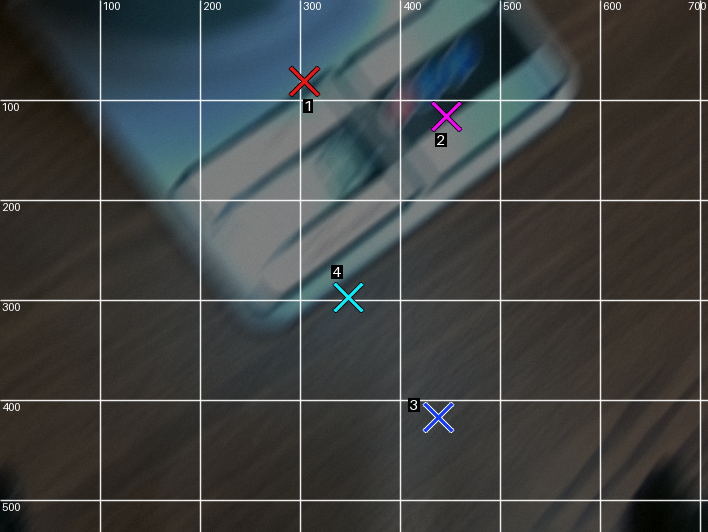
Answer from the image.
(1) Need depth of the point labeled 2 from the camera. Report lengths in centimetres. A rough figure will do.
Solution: 23
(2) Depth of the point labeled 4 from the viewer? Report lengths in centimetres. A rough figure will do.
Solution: 24
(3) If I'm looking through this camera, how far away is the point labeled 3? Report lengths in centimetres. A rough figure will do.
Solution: 23
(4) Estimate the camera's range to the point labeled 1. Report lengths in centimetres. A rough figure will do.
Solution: 23
